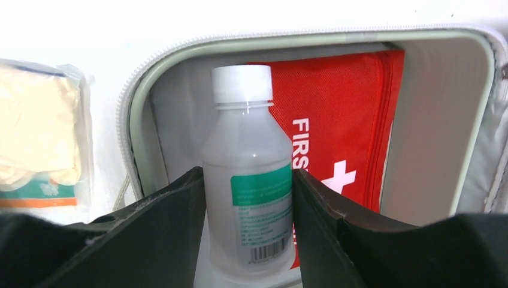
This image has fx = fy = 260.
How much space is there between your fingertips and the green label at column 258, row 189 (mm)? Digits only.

42

